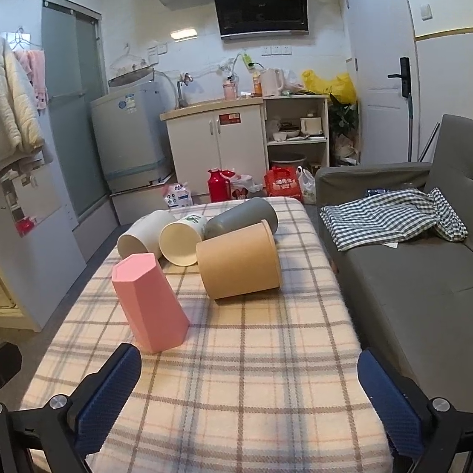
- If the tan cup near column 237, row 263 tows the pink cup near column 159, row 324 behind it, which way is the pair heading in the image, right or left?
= right
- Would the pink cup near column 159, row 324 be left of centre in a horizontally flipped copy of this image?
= no
